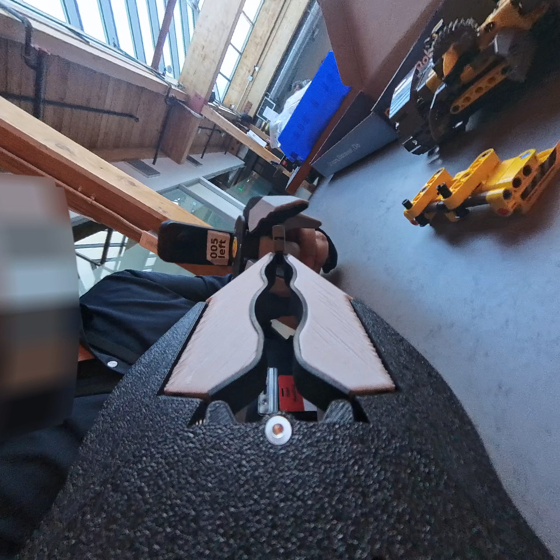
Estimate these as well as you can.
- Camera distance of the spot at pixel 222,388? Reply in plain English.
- The camera sees the spot at pixel 222,388 at a depth of 64 millimetres.
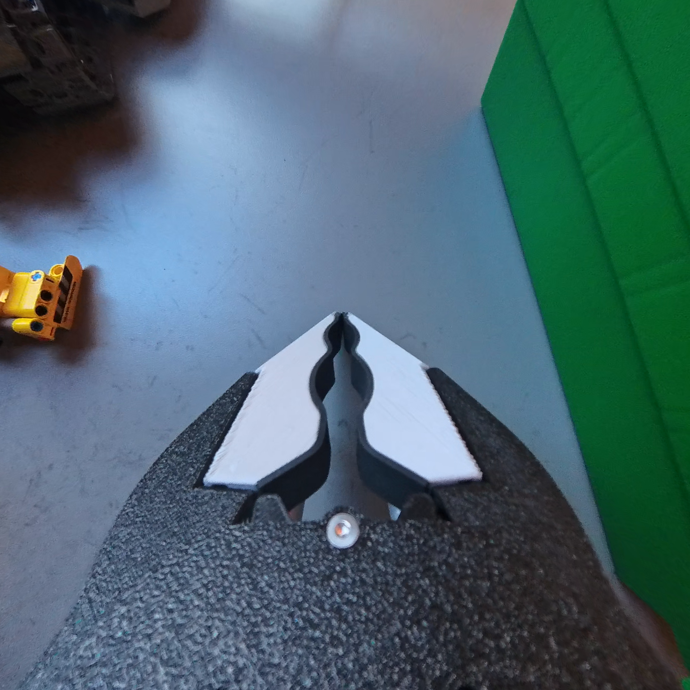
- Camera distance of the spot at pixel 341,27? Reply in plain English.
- The camera sees the spot at pixel 341,27 at a depth of 179 millimetres.
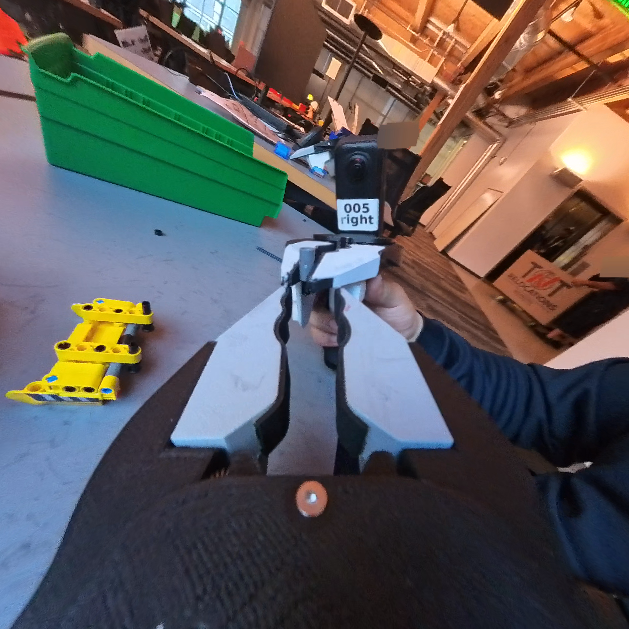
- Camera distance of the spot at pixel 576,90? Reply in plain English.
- The camera sees the spot at pixel 576,90 at a depth of 3811 millimetres.
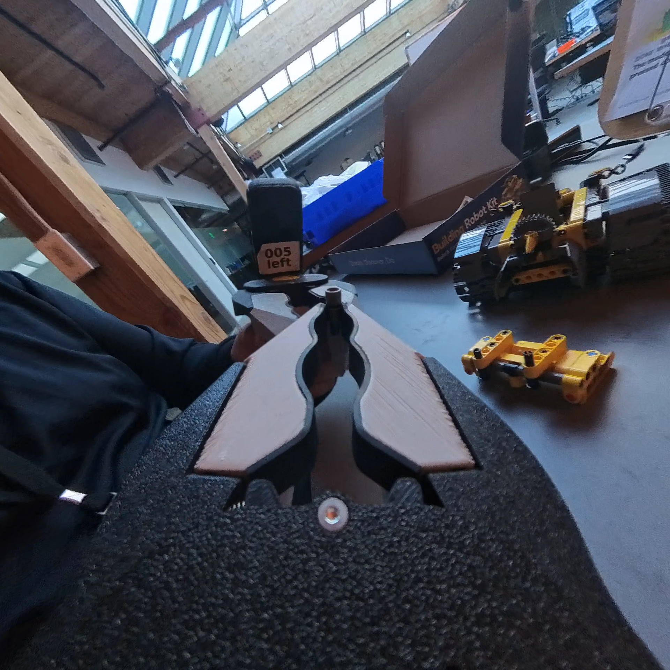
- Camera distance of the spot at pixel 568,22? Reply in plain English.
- The camera sees the spot at pixel 568,22 at a depth of 3651 millimetres.
